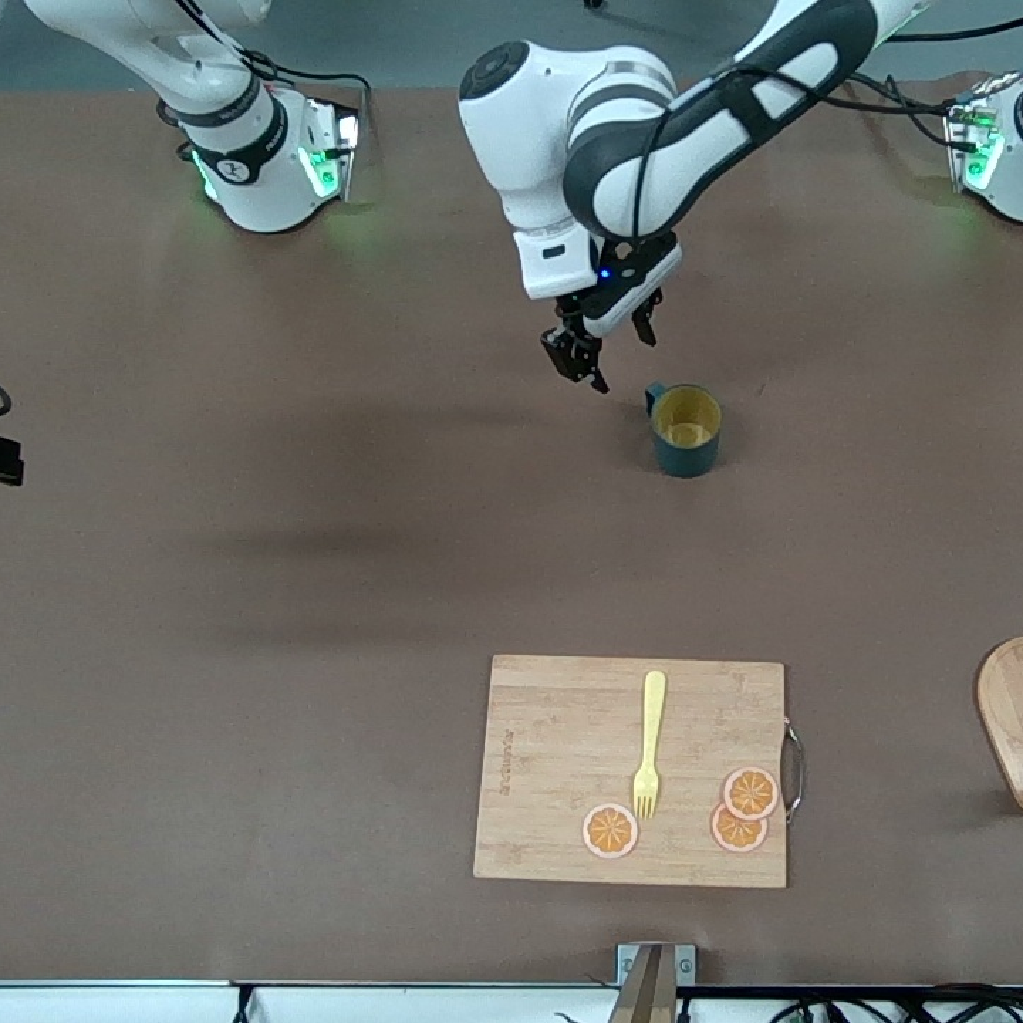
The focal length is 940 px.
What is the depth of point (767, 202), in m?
1.286
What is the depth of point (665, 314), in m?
1.232
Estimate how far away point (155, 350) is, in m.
1.232
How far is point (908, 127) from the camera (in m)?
1.334
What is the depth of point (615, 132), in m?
0.691
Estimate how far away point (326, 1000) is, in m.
0.966
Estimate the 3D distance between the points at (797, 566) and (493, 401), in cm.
43.6
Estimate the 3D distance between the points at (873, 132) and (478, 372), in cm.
66.3
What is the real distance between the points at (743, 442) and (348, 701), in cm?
56.0
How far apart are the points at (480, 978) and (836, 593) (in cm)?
56.7
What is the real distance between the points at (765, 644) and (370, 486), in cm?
52.0
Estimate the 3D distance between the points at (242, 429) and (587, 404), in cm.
43.9
